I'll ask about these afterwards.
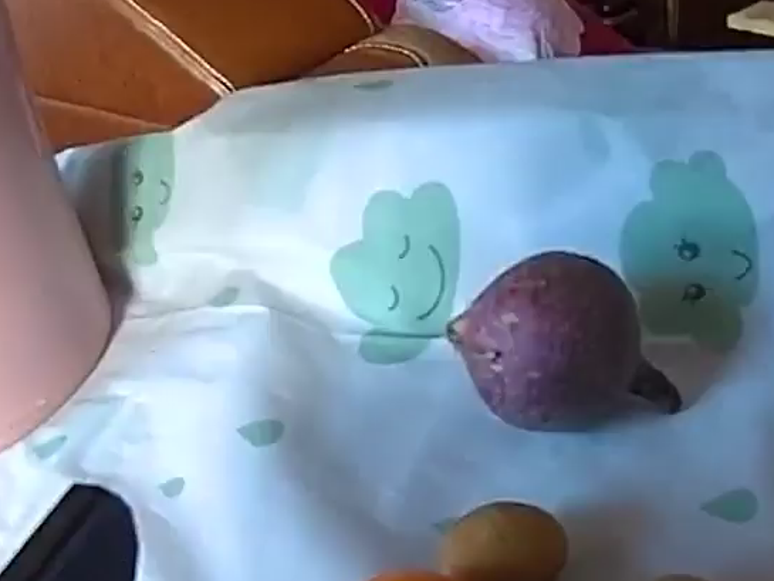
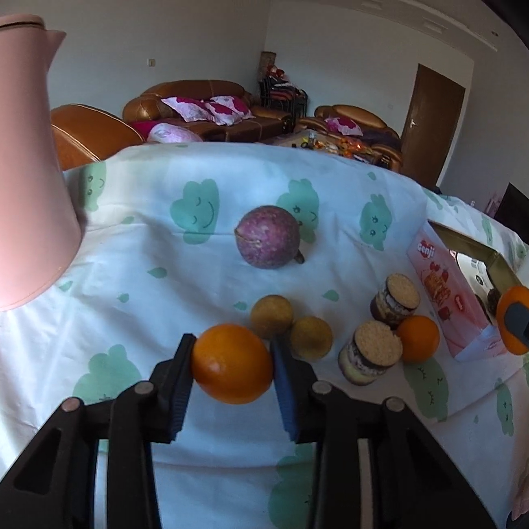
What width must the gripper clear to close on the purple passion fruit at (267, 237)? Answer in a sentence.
The breadth of the purple passion fruit at (267, 237) is about 4.6 centimeters.
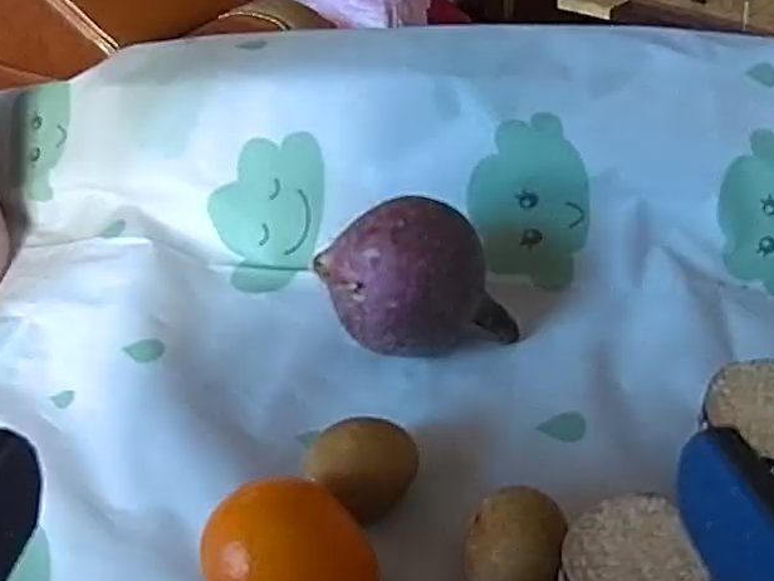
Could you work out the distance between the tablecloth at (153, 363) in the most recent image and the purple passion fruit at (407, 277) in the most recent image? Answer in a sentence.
The real-world distance between the tablecloth at (153, 363) in the most recent image and the purple passion fruit at (407, 277) in the most recent image is approximately 8.4 centimeters.
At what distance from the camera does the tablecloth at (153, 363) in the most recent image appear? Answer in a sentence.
The range from the camera to the tablecloth at (153, 363) in the most recent image is 23.1 centimeters.
